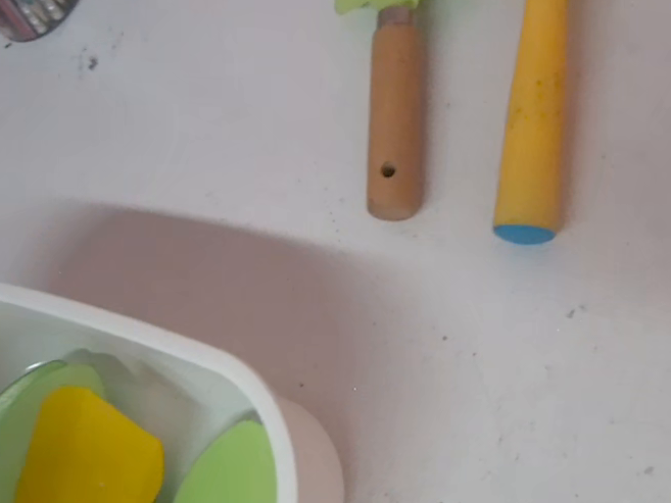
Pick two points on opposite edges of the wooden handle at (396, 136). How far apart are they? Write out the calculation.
Real span ≈ 9.2 cm
Edge pixels: (394, 220), (400, 6)
Span in the image = √((400 − 394)² + (220 − 6)²) = 214 px
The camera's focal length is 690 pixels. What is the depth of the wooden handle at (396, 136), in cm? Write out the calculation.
Distance from the camera = focal length × real span ÷ span in the image = 690 × 9.2 ÷ 214 = 29.7 cm
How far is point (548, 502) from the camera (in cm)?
26.4
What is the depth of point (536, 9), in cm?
27.5
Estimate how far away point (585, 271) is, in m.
0.276
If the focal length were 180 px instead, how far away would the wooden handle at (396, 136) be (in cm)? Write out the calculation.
Distance from the camera = focal length × real span ÷ span in the image = 180 × 9.2 ÷ 214 = 7.7 cm
